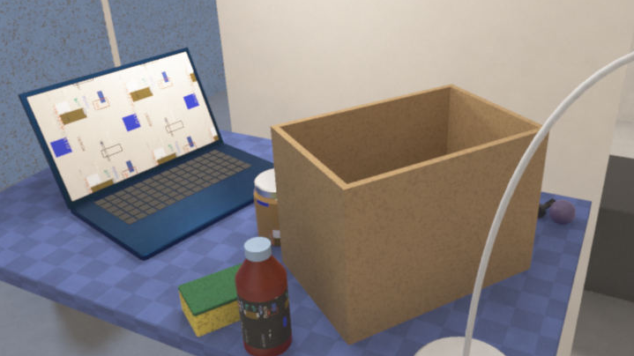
Query: From where this photo was taken, how far away is the sponge at (211, 300) in cm?
Result: Maybe 77.0 centimeters.
Query: Between the laptop at (141, 152) and the sponge at (211, 300), what's the distance in cm?
Result: ~46.3 centimeters
Query: Is the camera more than 40 centimeters away from the ball at (562, 211)? Reply YES or NO.
Result: YES
Query: Give an estimate of the distance between the ball at (562, 211) and the bottle at (263, 301). [cm]
Result: Estimated: 51.0 centimeters.
Query: Does pixel (74, 259) appear deeper in the image than the bottle at (263, 301)? Reply YES or NO.
Result: YES
Query: Is it more than 52 centimeters from the camera to the laptop at (141, 152)? Reply YES or NO.
Result: YES
